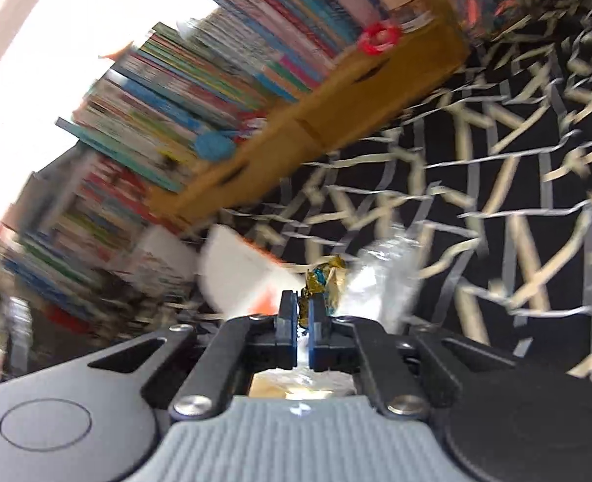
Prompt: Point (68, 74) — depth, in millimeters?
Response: 523 mm

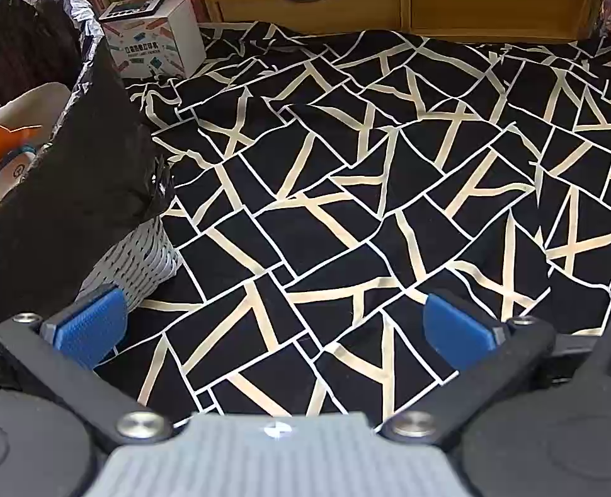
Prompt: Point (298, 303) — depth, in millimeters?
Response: 386 mm

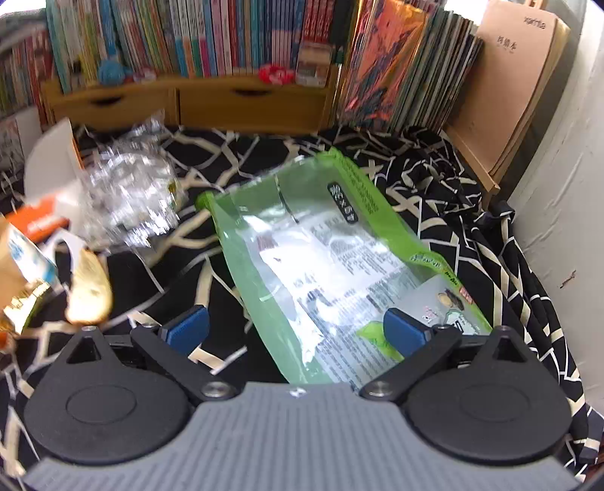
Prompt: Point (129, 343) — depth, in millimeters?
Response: 74 mm

